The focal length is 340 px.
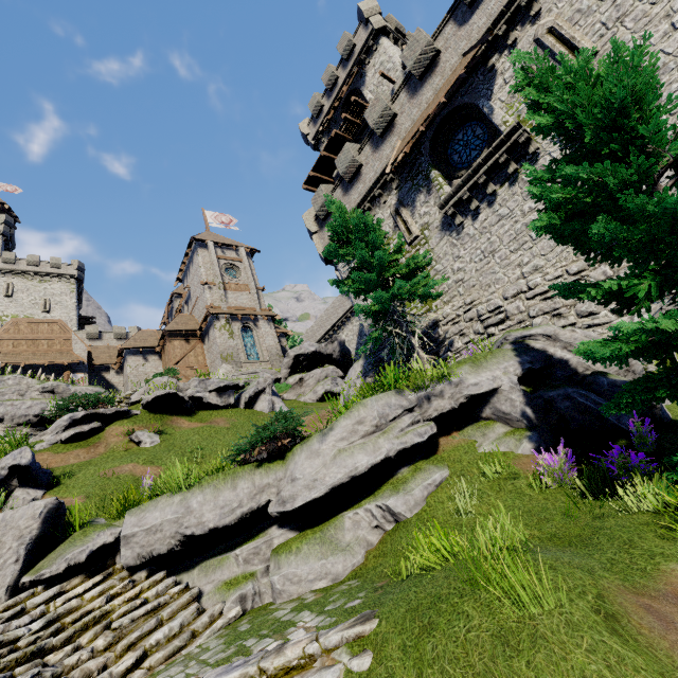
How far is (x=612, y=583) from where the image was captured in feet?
9.98

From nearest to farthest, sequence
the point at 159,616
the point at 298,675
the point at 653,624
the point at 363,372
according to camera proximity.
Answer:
the point at 653,624 → the point at 298,675 → the point at 159,616 → the point at 363,372

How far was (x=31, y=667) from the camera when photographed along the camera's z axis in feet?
15.7

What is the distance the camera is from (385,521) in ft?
20.9

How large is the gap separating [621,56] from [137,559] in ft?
38.5

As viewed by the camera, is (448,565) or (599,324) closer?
(448,565)

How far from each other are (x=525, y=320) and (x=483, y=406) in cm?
597

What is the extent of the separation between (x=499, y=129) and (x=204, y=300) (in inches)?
1061

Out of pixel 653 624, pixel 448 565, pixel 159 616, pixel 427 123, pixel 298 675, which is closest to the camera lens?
pixel 653 624

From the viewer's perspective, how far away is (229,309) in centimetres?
3192

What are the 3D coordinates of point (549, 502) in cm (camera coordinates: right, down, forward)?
(327, 254, 527)

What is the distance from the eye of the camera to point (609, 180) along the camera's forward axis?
4105 millimetres

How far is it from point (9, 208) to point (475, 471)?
7674 cm

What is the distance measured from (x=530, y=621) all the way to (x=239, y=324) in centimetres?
3103

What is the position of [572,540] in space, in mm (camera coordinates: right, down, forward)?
(2877, 2486, 4176)

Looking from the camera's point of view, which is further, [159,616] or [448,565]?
[159,616]

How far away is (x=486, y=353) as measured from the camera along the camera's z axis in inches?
344

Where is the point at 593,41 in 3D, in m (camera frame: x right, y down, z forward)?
(8.55, -9.98, 11.38)

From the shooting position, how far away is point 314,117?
106 feet

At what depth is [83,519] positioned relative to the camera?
8734 mm

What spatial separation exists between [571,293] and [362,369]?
50.2 ft

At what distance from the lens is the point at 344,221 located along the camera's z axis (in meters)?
14.4

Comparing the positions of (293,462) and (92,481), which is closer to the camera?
(293,462)
